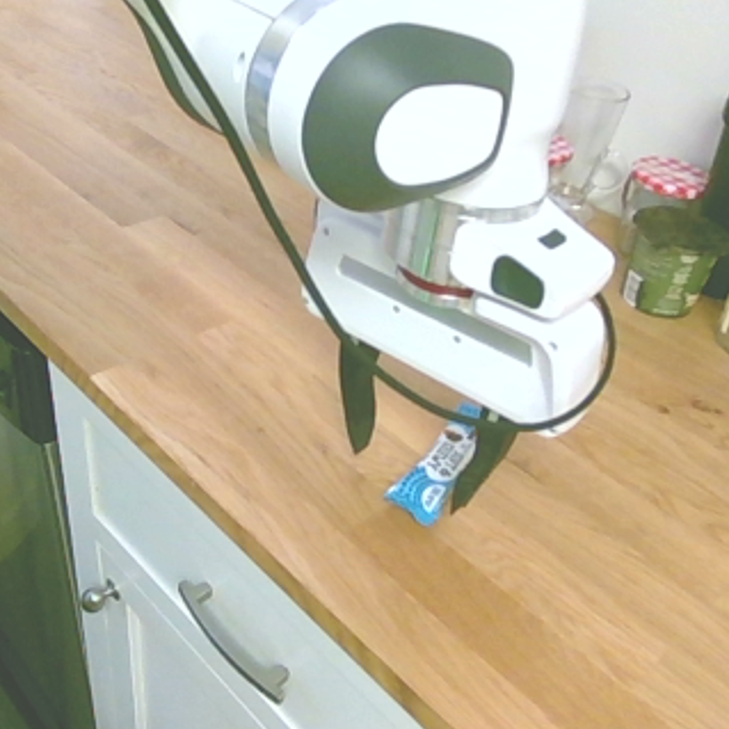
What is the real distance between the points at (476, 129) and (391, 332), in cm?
17.8
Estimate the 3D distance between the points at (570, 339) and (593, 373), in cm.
4.1
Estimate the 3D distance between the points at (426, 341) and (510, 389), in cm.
6.1
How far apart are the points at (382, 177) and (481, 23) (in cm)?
8.4
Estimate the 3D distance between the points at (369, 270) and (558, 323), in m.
0.132
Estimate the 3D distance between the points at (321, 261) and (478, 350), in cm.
12.2
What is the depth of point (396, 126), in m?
0.375
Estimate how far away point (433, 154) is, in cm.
39.3
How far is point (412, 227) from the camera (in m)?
0.480
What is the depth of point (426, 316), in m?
0.532
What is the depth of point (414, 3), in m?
0.379
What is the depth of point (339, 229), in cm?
54.9
